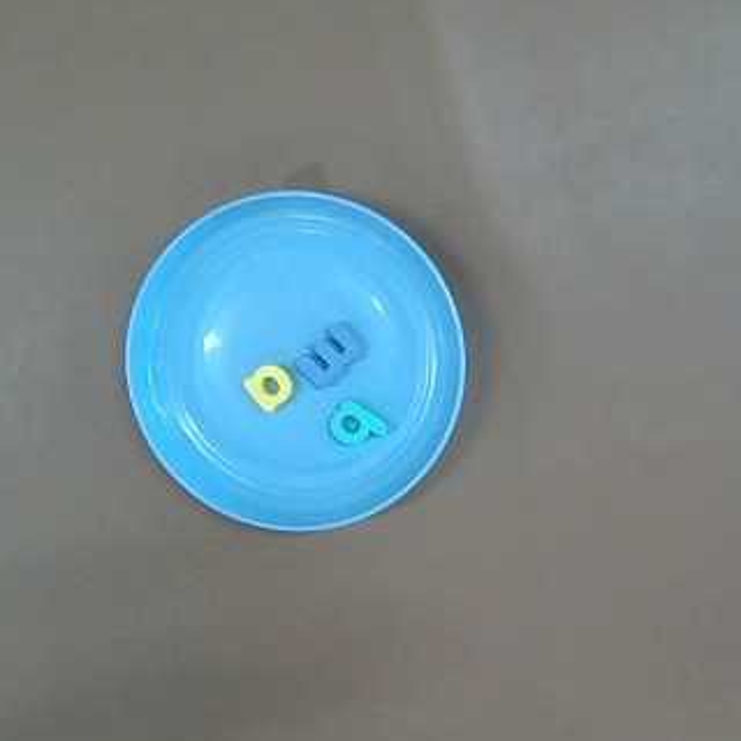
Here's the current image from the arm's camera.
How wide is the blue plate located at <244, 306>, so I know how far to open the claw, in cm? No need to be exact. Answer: 20 cm wide.
